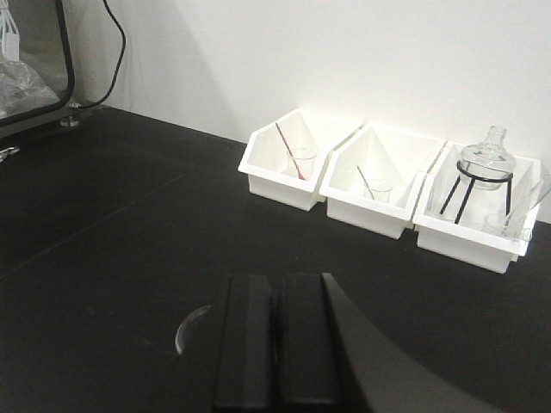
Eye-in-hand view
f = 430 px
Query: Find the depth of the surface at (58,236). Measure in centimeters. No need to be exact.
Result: 66 cm.
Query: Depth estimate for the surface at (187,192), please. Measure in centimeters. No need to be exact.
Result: 79 cm.
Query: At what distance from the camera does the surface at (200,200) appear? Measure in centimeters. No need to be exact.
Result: 77 cm.
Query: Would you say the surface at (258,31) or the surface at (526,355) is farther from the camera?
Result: The surface at (258,31).
